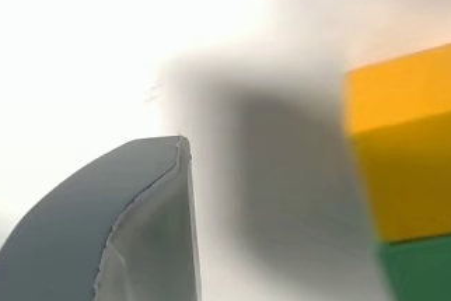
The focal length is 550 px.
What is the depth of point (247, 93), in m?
0.190
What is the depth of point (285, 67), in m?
0.181
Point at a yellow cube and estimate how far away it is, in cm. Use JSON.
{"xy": [429, 115], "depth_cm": 13.9}
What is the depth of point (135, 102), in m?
0.202
